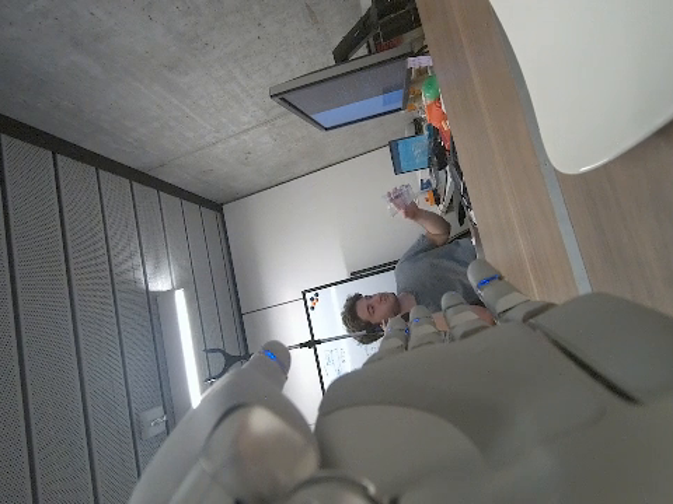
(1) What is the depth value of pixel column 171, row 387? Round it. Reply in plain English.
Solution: 1.7 m, roughly.
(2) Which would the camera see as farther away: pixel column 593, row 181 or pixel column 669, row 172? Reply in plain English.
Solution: Pixel column 593, row 181 is the more distant one.
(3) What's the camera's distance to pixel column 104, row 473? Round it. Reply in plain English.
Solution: That's 1.3 m.
